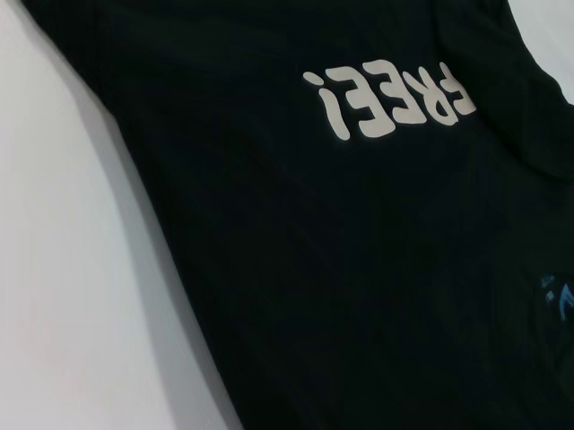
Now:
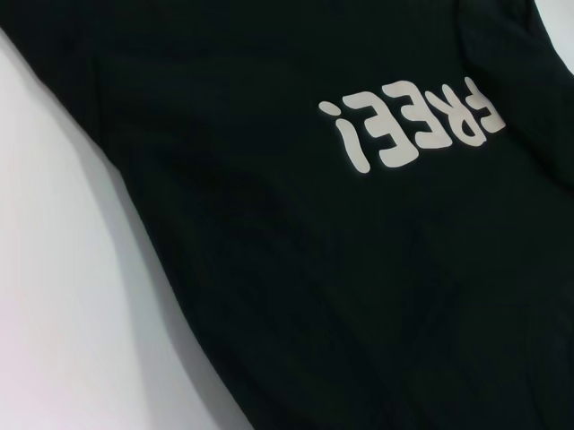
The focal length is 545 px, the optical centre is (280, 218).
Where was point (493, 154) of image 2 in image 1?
[464, 134]
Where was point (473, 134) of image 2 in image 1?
[446, 115]
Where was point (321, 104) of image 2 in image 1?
[305, 74]
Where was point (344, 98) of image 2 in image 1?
[327, 71]
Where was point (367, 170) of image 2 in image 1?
[347, 138]
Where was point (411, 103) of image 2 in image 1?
[389, 81]
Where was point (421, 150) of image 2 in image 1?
[397, 124]
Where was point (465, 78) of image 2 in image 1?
[440, 63]
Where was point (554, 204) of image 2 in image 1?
[518, 183]
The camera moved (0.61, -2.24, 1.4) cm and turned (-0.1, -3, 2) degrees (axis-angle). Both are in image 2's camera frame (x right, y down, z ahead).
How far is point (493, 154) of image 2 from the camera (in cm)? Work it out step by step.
In image 1: (464, 134)
Lens distortion: small
Without the rotation = (464, 134) rotated by (0.1, 3, -2) degrees = (493, 124)
Shift in y = 124 - 154 = -30 px
Pixels from centre = 124 - 218 = -94 px
Depth = (focal length × move down - pixels from centre × move ahead) / shift = (545 × (-2.24) - (-94) × 1.4) / (-30) = (-1220.8 - (-131.6)) / (-30) = -1089.2 / (-30) = 36.3 cm
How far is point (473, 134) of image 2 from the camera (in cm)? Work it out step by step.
In image 1: (446, 115)
Lens distortion: small
Without the rotation = (446, 115) rotated by (0.1, 3, -2) degrees = (474, 106)
Shift in y = 106 - 134 = -28 px
Pixels from centre = 106 - 218 = -112 px
Depth = (focal length × move down - pixels from centre × move ahead) / shift = (545 × (-2.24) - (-112) × 1.4) / (-28) = (-1220.8 - (-156.8)) / (-28) = -1064 / (-28) = 38.0 cm
